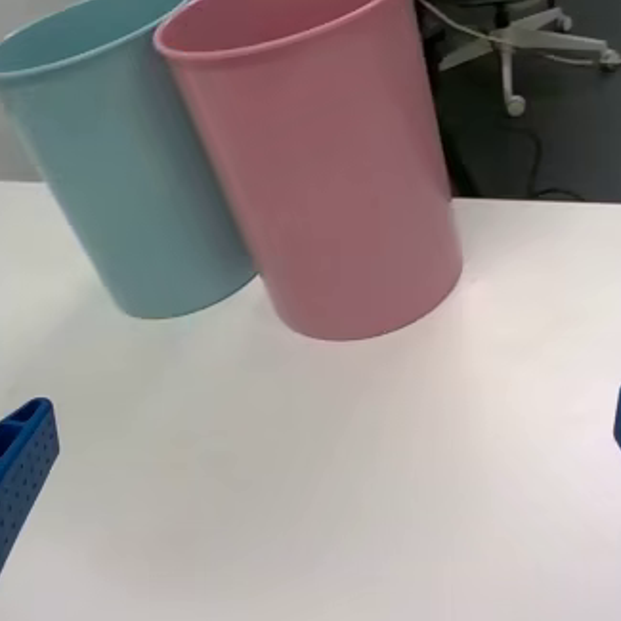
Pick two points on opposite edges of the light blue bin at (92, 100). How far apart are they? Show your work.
Real span ~ 26.1 cm
Edges: (80, 3), (148, 316)
Span in the image = sqrt((148 - 80)**2 + (316 - 3)**2) = 320 px
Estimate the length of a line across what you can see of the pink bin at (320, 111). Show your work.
Real span ~ 14.0 cm
Edges: (228, 194), (430, 102)
Span in the image = sqrt((430 - 228)**2 + (194 - 102)**2) = 222 px
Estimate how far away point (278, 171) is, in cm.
44.6
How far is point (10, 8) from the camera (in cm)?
179.3
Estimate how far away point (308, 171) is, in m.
0.442
